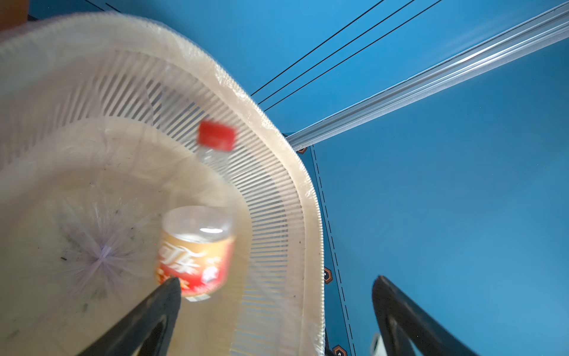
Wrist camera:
[request] Check: the spot at pixel x=195, y=144 nearer than 150 millimeters to camera? Answer yes or no.
[reply] No
[request] From the camera's point of view, is the spot at pixel x=300, y=261 more than 500 millimeters away? Answer yes or no.
[reply] No
[request] Using depth, how far is the spot at pixel x=269, y=24 from the spot at pixel x=195, y=144?
[reply] 220 millimeters
[request] Distance of the spot at pixel x=224, y=316 from the lens?
[reply] 238 millimeters
[request] Let me know the depth of the spot at pixel x=269, y=24.
[reply] 312 millimeters
